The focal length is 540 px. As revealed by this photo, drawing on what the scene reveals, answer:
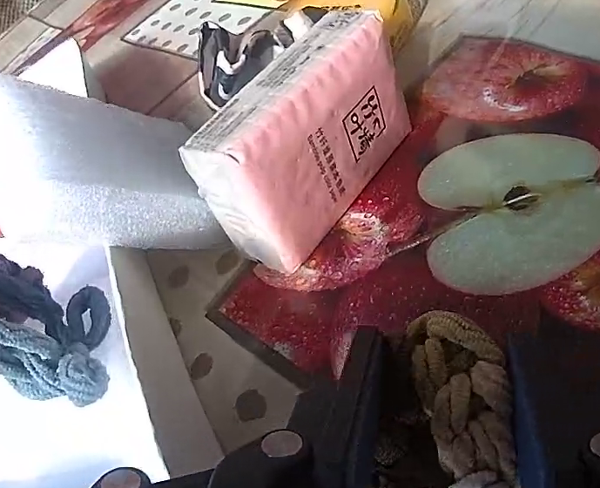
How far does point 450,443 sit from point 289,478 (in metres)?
0.039

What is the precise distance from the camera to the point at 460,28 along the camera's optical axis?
0.748 feet

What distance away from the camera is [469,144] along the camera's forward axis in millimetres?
178

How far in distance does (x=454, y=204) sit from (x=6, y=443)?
184 millimetres

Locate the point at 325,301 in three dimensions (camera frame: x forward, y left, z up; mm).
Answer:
(161, -7, -17)

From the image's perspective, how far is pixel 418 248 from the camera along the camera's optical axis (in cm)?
15.9

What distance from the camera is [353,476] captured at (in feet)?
0.251

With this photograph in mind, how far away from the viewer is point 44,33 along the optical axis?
19.32 inches

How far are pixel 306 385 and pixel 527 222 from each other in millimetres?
80

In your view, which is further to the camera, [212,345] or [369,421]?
[212,345]

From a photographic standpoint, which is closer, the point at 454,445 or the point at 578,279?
the point at 454,445

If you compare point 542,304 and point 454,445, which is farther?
point 542,304

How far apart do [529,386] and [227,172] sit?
91 mm

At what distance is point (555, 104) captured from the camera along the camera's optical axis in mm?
175

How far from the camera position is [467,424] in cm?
10.0

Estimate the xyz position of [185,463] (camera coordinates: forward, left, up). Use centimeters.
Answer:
(11.4, 2.8, -4.9)

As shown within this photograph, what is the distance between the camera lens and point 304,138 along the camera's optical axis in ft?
0.486

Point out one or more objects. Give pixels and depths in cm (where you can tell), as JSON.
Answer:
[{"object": "limp hair ties", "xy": [448, 430]}, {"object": "pink tissue pack", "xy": [302, 161], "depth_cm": 15.1}]
